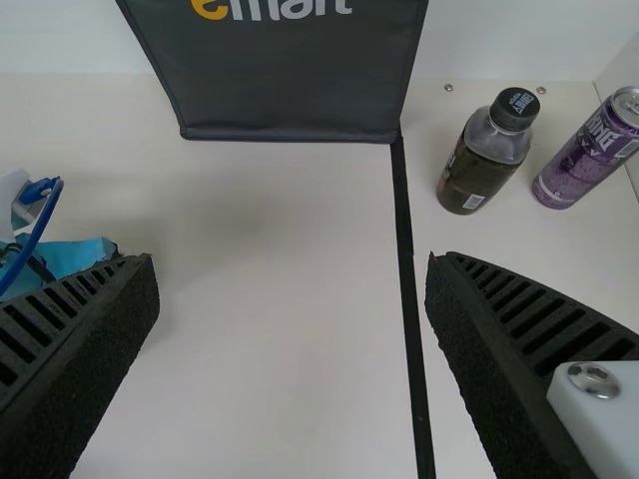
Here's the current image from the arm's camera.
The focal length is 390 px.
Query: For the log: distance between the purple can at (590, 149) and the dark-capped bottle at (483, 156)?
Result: about 122 mm
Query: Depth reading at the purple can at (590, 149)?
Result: about 408 mm
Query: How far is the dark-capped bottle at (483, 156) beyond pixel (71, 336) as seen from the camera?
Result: about 314 mm
